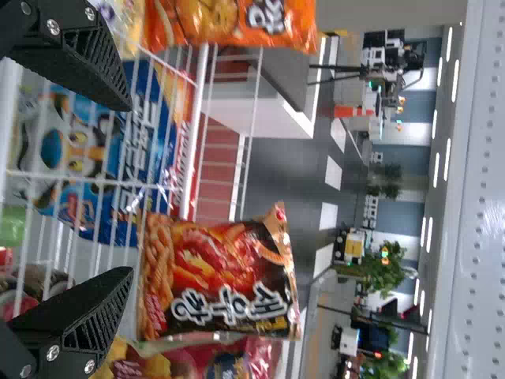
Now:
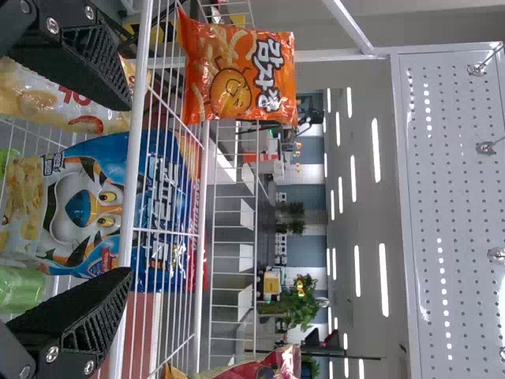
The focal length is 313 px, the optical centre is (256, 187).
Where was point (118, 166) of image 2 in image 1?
[88, 104]
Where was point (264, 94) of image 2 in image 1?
[259, 7]
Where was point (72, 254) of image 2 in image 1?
[41, 196]
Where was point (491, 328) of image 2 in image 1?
out of view
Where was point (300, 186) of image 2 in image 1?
[400, 147]
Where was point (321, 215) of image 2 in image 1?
[421, 180]
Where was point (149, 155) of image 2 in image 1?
hidden
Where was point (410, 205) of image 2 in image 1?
[466, 176]
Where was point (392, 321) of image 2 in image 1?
hidden
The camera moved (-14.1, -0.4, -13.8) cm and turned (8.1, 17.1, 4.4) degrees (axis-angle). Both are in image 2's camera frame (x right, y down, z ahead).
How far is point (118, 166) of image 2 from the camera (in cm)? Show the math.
In image 1: (88, 104)
Lens distortion: small
With the camera's turn undone = (88, 104) rotated by (-8.1, -17.1, -4.4) degrees = (-59, 155)
Shift in x = -59 − 118 = -177 px
Pixels from centre = -59 − 256 = -315 px
Depth = (focal length × move right − pixels from centre × move ahead) ÷ shift = (313 × (-14.1) − (-315) × (-13.8)) ÷ (-177) = (-4413.3 − 4347) ÷ (-177) = -8760.3 ÷ (-177) = 49.5 cm
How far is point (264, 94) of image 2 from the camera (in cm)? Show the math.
In image 1: (259, 7)
Lens distortion: small
With the camera's turn undone = (259, 7) rotated by (-8.1, -17.1, -4.4) degrees = (154, 59)
Shift in x = 154 − 264 = -110 px
Pixels from centre = 154 − 256 = -102 px
Depth = (focal length × move right − pixels from centre × move ahead) ÷ shift = (313 × (-14.1) − (-102) × (-13.8)) ÷ (-110) = (-4413.3 − 1407.6) ÷ (-110) = -5820.9 ÷ (-110) = 52.9 cm
